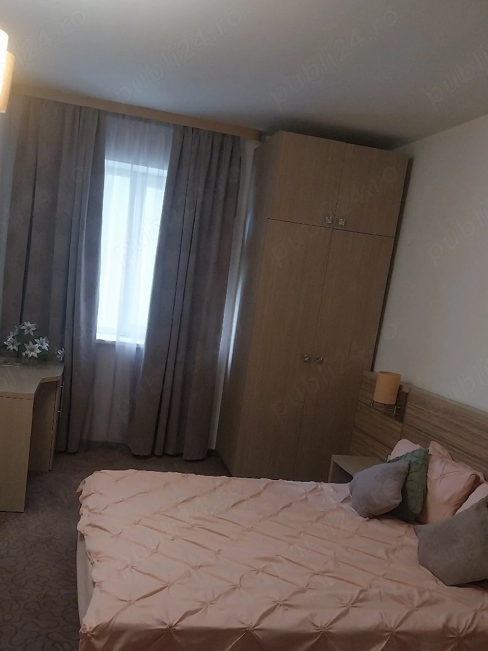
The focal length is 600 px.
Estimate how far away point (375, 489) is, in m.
2.946
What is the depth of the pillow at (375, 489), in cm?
301.7
